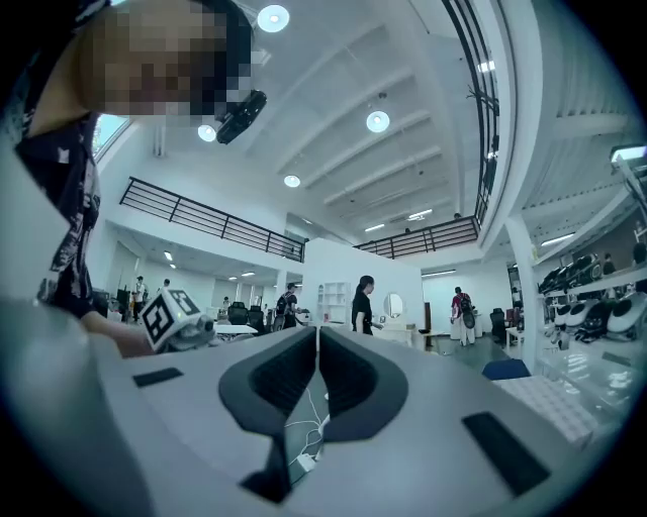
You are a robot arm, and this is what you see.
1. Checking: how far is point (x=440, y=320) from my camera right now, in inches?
162.4 in
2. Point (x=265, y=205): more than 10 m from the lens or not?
Nope
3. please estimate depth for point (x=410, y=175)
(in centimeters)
523.5 cm
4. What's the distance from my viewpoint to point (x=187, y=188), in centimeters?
359.7 cm
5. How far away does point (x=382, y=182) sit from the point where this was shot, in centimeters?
582.3 cm
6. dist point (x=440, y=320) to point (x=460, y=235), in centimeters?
282.7 cm
